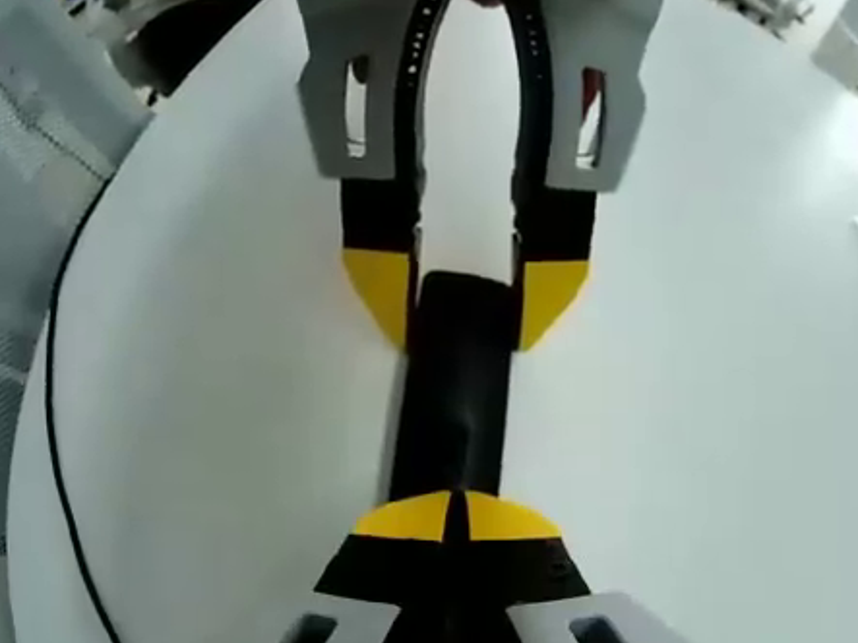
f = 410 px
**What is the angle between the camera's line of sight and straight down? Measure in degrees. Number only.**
21

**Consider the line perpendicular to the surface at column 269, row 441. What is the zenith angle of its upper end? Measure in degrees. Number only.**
0

